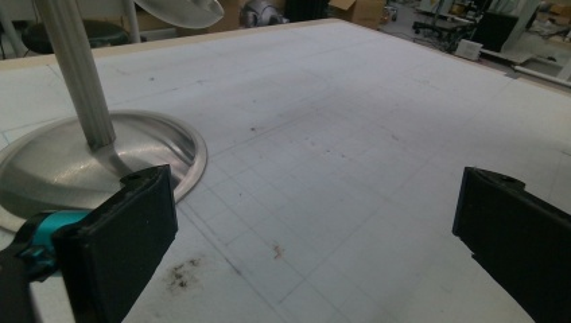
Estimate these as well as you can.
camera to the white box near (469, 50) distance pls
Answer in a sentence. From where the picture was taken, the white box near (469, 50) is about 2.904 m away.
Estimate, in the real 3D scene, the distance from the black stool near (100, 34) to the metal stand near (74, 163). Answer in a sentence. The direct distance between the black stool near (100, 34) and the metal stand near (74, 163) works out to 1.032 m.
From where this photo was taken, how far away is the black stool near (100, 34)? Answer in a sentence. The distance from the camera to the black stool near (100, 34) comes out to 1.004 m.
